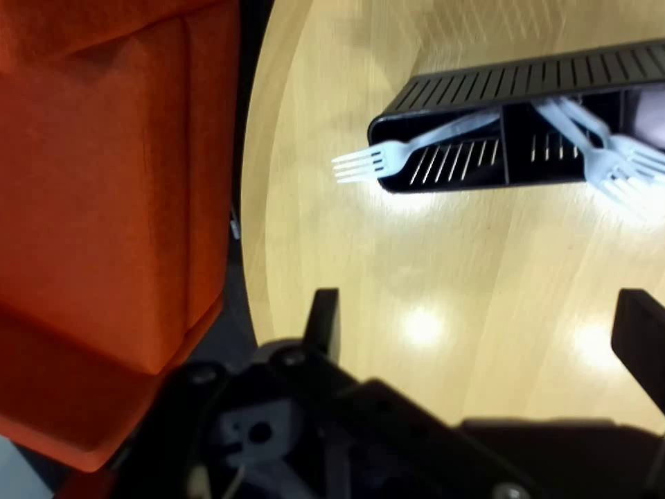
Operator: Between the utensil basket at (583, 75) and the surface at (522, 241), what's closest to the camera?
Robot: the utensil basket at (583, 75)
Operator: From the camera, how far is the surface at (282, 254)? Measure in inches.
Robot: 24.0 inches
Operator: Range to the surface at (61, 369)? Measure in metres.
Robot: 1.030 metres
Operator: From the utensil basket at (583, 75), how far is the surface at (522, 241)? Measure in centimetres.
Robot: 21.2 centimetres
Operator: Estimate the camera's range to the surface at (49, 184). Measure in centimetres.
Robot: 81.2 centimetres
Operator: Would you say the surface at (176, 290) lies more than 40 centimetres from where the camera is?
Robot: yes
